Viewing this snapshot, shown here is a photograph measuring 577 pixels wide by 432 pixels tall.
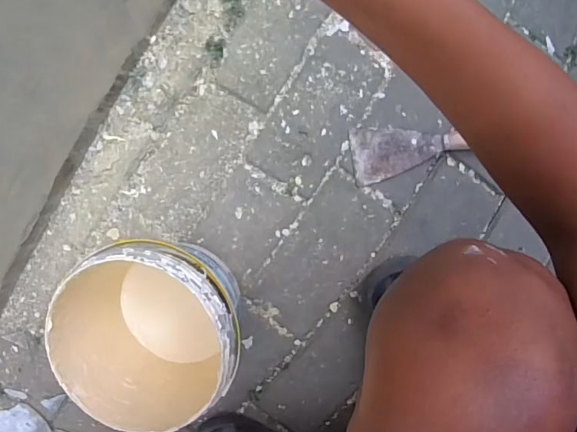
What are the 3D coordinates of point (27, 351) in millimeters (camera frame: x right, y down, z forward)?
(-392, 221, 634)

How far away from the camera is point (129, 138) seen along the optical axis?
1.969 feet

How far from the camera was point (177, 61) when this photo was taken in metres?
0.585

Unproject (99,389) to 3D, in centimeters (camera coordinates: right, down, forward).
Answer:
(-20.8, 20.7, 49.4)

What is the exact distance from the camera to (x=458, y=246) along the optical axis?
0.222m

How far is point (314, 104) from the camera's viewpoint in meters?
0.584

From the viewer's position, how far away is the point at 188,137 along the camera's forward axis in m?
0.603

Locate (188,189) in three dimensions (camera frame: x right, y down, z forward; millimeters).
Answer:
(-131, -35, 611)

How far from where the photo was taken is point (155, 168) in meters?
0.610

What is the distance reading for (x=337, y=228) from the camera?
590 mm

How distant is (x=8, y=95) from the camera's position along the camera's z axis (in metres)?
0.383

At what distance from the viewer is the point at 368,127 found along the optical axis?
0.579 metres
